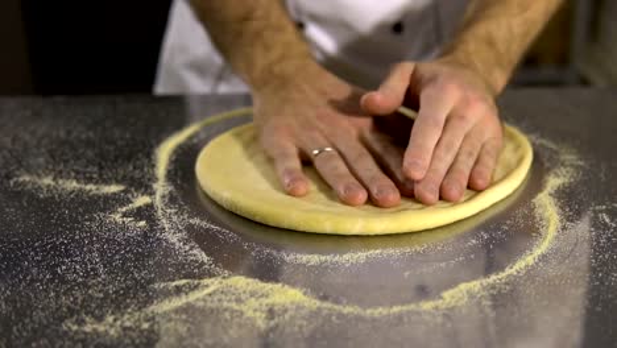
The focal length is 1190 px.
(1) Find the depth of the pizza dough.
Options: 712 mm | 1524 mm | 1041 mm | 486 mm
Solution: 1041 mm
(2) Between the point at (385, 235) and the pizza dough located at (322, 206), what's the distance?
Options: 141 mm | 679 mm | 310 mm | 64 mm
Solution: 64 mm
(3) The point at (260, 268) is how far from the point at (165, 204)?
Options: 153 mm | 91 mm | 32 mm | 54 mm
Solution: 153 mm
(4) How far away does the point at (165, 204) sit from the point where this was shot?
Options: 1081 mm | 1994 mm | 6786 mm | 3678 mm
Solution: 1081 mm
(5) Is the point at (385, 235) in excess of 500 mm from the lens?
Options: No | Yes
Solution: Yes
